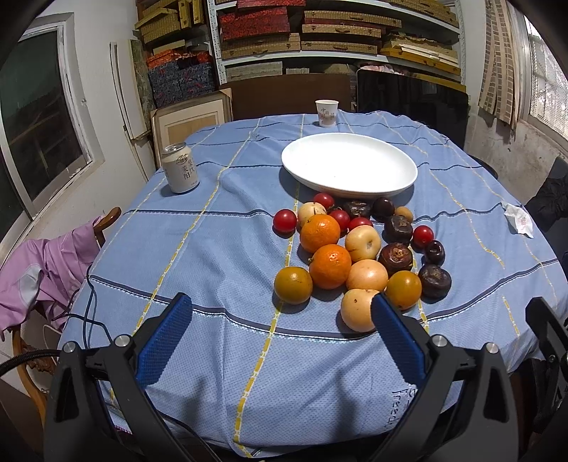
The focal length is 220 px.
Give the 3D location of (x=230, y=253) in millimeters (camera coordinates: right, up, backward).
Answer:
(-63, -24, -270)

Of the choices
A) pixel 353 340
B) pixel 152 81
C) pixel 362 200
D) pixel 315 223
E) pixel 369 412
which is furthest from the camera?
pixel 152 81

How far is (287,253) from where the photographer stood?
262mm

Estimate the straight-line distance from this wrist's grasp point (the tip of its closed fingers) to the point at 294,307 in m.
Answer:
0.087

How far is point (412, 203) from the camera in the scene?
12.30 inches

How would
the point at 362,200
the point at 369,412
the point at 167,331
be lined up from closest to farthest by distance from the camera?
the point at 167,331, the point at 369,412, the point at 362,200

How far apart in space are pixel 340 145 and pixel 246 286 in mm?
385

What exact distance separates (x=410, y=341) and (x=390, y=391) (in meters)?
0.109

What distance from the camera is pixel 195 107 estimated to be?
1266 mm

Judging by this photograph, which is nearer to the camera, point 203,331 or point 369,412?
point 369,412

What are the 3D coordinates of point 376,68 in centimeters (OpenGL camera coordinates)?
(67.2, 116.6, -110.0)

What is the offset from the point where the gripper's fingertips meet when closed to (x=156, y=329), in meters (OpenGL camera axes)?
(-0.051, -0.004, 0.057)

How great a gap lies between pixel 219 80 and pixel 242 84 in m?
0.182

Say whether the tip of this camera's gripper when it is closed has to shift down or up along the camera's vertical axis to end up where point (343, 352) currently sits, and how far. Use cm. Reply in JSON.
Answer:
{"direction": "down", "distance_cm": 6.8}

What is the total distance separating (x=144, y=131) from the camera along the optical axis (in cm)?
130.3

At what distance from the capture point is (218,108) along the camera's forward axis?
1.275 m

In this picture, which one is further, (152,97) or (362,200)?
(152,97)

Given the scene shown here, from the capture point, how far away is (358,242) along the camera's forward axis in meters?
0.224

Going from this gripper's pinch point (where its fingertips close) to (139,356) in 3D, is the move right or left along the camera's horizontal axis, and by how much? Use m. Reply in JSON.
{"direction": "left", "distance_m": 0.051}

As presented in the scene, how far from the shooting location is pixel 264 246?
10.79 inches

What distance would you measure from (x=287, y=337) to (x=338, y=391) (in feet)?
0.228

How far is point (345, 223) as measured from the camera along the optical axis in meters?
0.269

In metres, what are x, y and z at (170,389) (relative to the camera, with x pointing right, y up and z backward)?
(-0.100, -0.140, -0.142)

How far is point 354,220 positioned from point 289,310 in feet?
0.452

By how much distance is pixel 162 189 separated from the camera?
0.416m

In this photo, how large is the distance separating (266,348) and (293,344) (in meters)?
0.025

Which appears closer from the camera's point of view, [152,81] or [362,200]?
[362,200]
